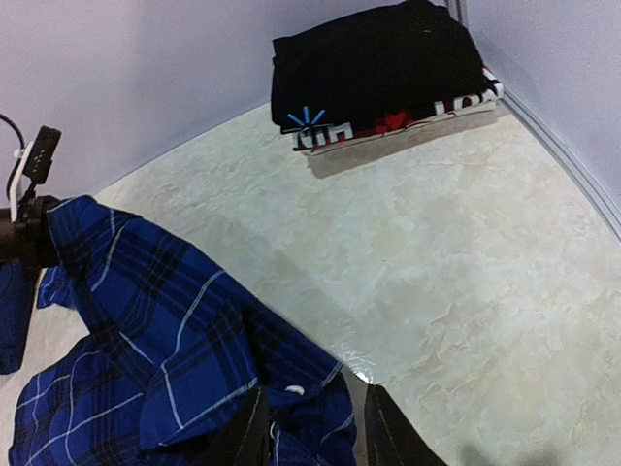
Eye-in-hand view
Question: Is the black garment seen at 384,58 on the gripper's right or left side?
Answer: right

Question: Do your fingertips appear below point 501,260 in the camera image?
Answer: yes

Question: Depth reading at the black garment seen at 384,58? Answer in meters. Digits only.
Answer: 0.340

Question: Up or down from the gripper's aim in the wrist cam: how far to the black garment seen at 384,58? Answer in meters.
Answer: 0.126 up

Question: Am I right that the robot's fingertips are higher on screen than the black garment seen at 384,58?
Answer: no

